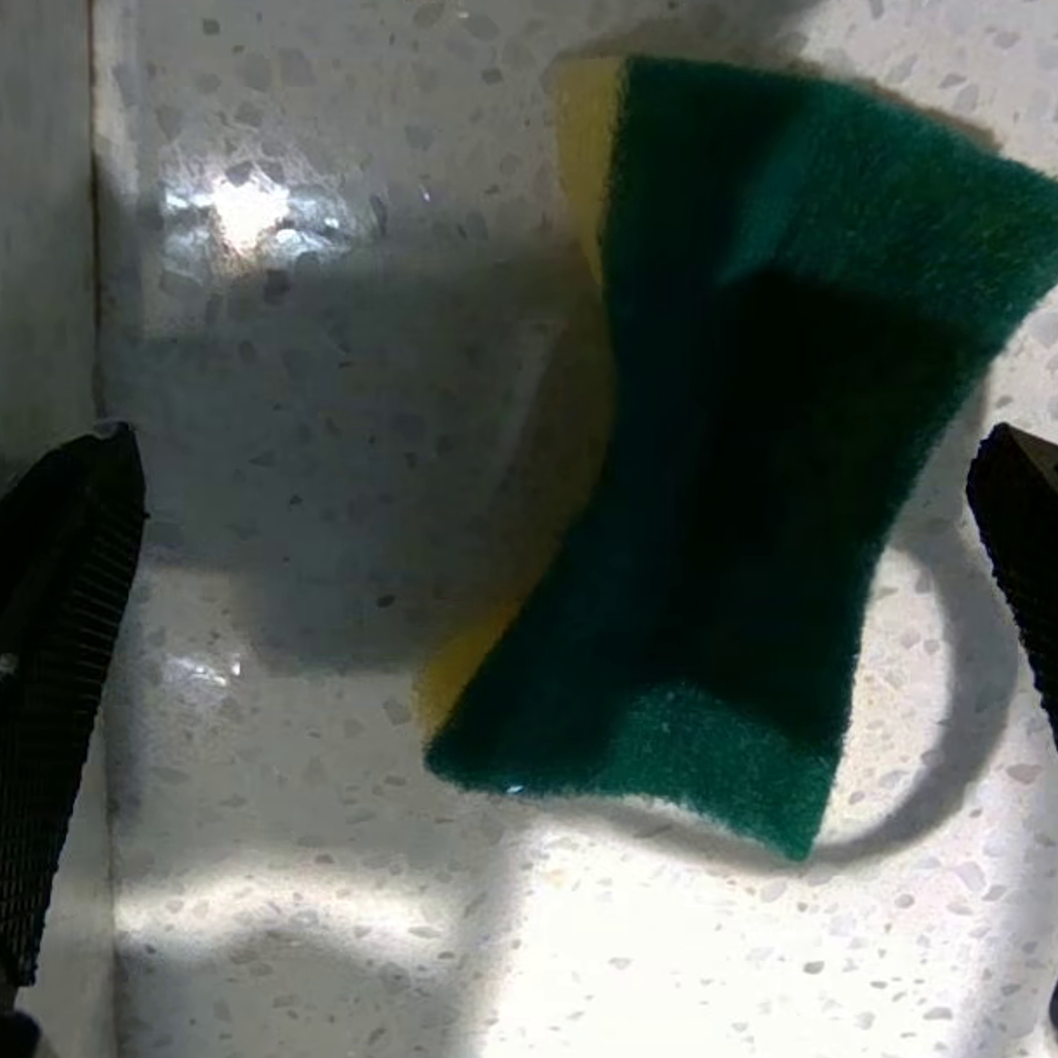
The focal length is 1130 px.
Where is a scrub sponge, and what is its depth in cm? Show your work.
Location: (742, 447)
Edges: (686, 810), (863, 89)
Size in pixels = √((863 − 686)² + (810 − 89)²) = 742 px
True size ≈ 8.4 cm
Depth = focal length × true size / size in pixels = 1130 × 8.4 / 742 = 12.8 cm
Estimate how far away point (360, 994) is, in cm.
17.6
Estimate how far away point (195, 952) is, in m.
0.172
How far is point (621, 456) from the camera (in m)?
0.131
